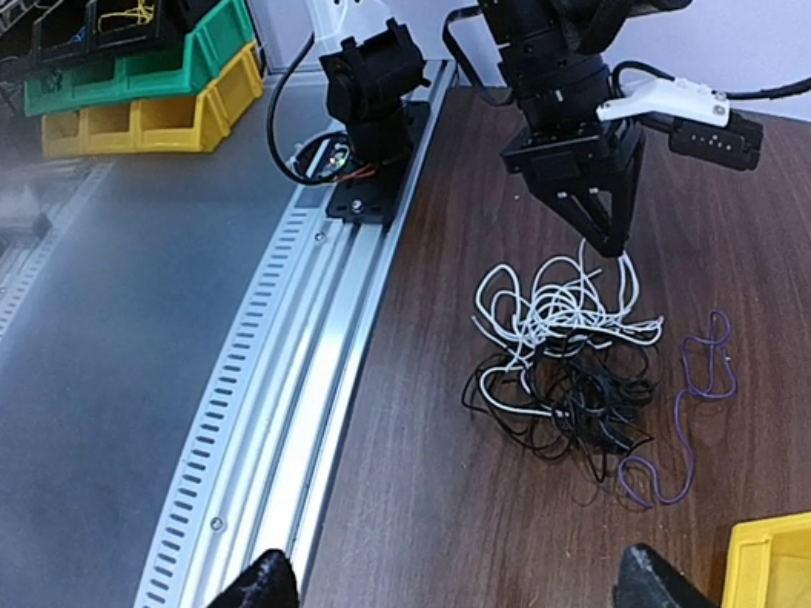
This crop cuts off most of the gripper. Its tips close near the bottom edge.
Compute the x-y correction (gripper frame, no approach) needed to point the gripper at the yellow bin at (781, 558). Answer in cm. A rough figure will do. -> 23 cm to the right, 19 cm down.
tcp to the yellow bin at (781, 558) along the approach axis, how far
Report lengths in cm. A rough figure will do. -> Approx. 12 cm.
